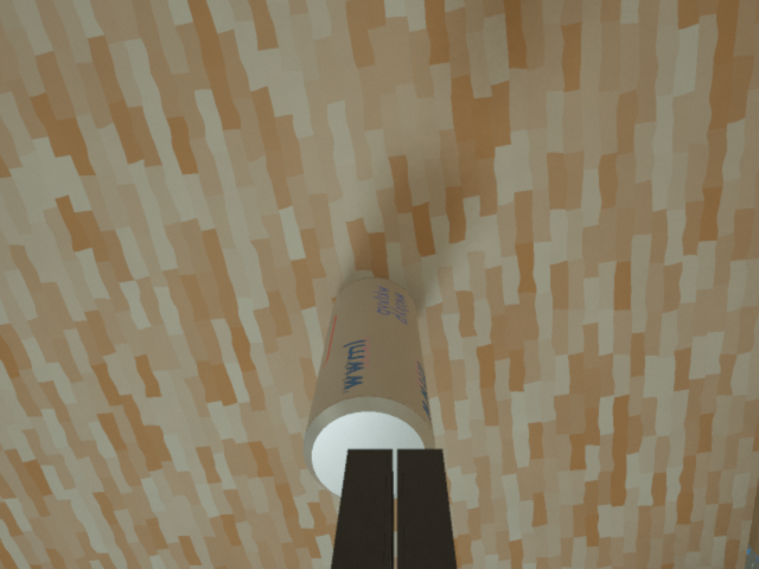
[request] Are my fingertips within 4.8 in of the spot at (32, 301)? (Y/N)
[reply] N.
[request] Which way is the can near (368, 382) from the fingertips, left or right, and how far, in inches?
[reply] From here, 0.4 in to the left.
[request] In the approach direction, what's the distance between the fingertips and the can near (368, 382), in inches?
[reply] That'd be 2.5 in.
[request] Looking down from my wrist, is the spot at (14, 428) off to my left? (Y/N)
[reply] Y.
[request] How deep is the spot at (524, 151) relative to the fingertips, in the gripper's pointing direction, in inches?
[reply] Estimated 7.3 in.
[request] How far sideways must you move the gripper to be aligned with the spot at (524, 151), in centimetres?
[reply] Just about 7.1 cm to the right.
